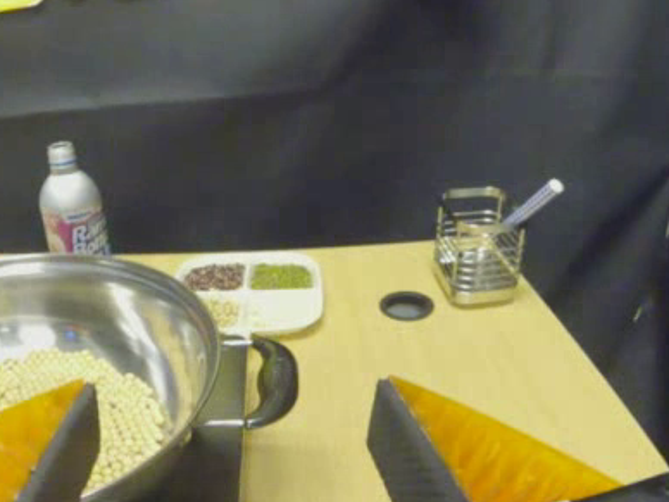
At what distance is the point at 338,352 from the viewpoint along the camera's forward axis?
1.672 feet

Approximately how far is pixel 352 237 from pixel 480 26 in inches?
16.39

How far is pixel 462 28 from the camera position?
2.469 feet

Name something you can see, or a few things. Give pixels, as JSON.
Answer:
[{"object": "wire utensil holder", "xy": [478, 249]}]

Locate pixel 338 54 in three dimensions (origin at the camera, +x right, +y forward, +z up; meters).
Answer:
(0.014, 0.748, 0.314)

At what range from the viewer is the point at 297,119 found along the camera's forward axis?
0.78 m

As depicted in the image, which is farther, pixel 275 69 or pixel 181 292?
pixel 275 69

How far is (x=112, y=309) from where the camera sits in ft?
1.34

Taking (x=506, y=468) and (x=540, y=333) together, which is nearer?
(x=506, y=468)

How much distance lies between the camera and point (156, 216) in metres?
0.80

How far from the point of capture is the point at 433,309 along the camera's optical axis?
57.4cm

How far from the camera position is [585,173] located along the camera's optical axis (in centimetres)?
85.8

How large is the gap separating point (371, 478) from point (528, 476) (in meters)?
0.29

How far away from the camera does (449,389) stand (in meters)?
0.46

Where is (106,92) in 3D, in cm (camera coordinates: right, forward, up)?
(-32.4, 71.5, 25.5)

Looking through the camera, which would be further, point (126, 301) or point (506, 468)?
point (126, 301)

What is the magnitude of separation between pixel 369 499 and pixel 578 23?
2.632ft

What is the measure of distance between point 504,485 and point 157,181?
0.76 m
